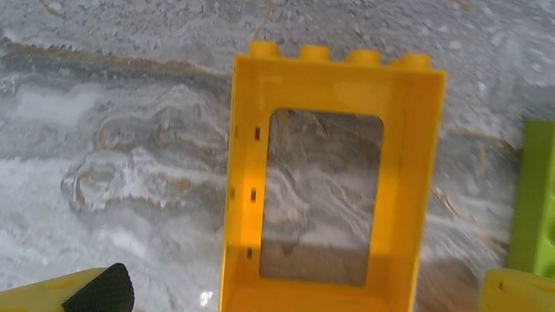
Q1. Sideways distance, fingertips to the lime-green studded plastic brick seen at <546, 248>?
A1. right 8.5 centimeters

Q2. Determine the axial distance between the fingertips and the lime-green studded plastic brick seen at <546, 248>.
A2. 2.9 centimeters

